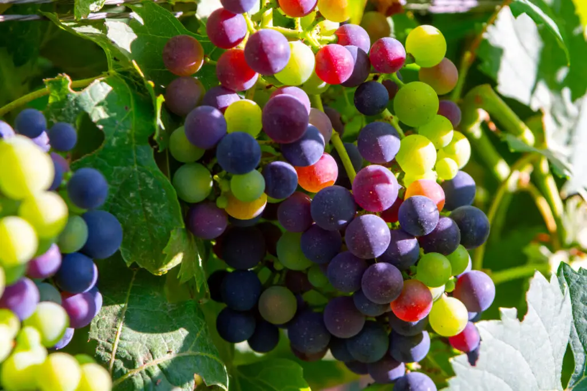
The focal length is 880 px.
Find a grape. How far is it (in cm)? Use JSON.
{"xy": [101, 235], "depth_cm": 25.5}
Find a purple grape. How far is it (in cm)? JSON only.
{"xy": [367, 236], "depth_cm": 28.5}
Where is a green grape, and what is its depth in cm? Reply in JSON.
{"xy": [44, 213], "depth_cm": 22.6}
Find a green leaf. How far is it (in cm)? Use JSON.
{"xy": [126, 164], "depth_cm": 28.8}
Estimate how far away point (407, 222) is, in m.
0.292
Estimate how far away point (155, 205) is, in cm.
28.8
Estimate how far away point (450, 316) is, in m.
0.306
